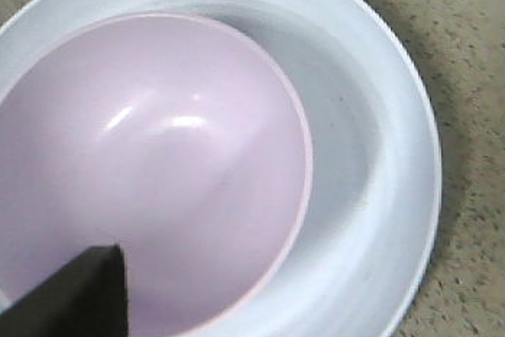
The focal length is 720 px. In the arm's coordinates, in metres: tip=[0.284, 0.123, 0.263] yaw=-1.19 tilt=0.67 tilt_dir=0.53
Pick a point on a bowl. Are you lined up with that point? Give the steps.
Bowl: pixel (152, 138)
Where the gripper would land if lowered vertically: (369, 319)
Error right in the picture ≈ -0.099 m
Error up in the picture ≈ 0.079 m
Picture right, in the arm's axes = (cos(yaw), sin(yaw)) = (cos(-1.19), sin(-1.19)) = (0.372, -0.928)
Picture up, in the arm's axes = (-sin(yaw), cos(yaw)) = (0.928, 0.372)
Move = error right · picture right + error up · picture up = -0.099 · (0.372, -0.928) + 0.079 · (0.928, 0.372) = (0.036, 0.121) m
Goal = tip + move = (0.284, 0.123) + (0.036, 0.121) = (0.320, 0.244) m
Distance to move = √(0.036² + 0.121²) = 0.126 m
Lined up (within 0.02 m)? 0.126 ≥ 0.02, so no
